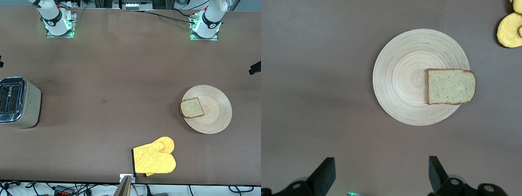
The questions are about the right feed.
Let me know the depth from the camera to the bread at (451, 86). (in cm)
About 48.6cm
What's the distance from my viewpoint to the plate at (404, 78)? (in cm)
About 52.2cm
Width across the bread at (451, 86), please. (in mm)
About 141mm
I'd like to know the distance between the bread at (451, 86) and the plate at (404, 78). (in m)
About 0.149m
